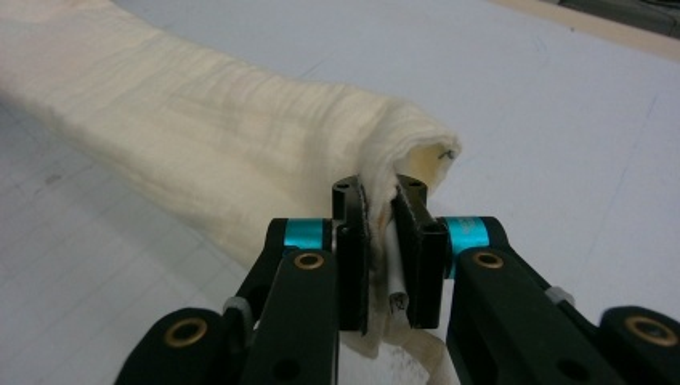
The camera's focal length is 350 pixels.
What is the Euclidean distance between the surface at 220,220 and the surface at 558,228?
~0.164 meters.
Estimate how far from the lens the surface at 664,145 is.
~0.205 meters.
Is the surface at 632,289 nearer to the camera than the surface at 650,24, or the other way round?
The surface at 632,289.
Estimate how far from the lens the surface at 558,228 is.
~0.175 meters.
